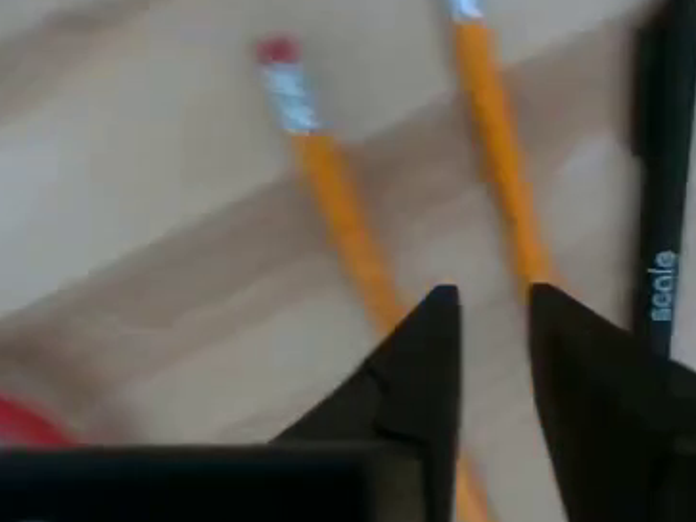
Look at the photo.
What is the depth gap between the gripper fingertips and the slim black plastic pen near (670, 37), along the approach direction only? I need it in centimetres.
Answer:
approx. 4.1 centimetres
